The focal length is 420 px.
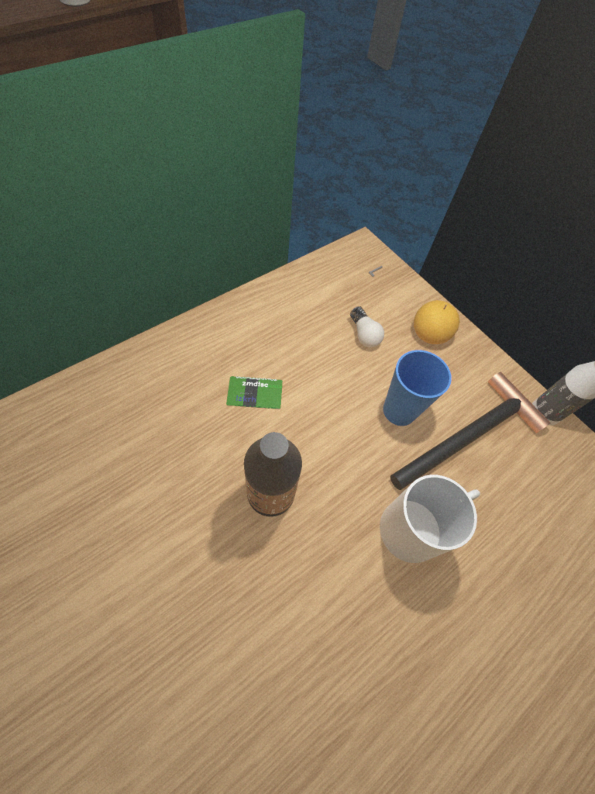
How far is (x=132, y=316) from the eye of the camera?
3.406 feet

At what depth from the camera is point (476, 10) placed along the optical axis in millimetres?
3007

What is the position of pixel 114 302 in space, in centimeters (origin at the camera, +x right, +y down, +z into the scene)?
(-42.6, -22.1, 96.8)

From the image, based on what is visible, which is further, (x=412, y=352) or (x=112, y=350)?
(x=112, y=350)

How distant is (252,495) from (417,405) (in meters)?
0.257

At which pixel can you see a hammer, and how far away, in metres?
(474,431), 0.635 metres

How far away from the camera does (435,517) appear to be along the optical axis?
0.588m

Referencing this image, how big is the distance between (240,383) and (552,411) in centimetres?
49.3

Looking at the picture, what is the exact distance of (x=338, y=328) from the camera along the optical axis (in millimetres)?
744

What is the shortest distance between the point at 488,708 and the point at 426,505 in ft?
0.779

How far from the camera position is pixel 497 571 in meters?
0.564

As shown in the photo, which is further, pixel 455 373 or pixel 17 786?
pixel 455 373

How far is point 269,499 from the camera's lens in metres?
0.498

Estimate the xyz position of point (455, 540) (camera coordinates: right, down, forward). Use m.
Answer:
(0.193, 0.176, 0.509)

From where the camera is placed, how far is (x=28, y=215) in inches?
28.21

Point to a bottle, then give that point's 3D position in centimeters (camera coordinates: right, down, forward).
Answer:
(272, 474), at (-2.8, 8.4, 45.5)

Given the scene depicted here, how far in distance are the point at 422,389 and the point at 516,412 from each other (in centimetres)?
16.5

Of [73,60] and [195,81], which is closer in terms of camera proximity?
[73,60]

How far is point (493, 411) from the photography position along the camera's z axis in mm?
658
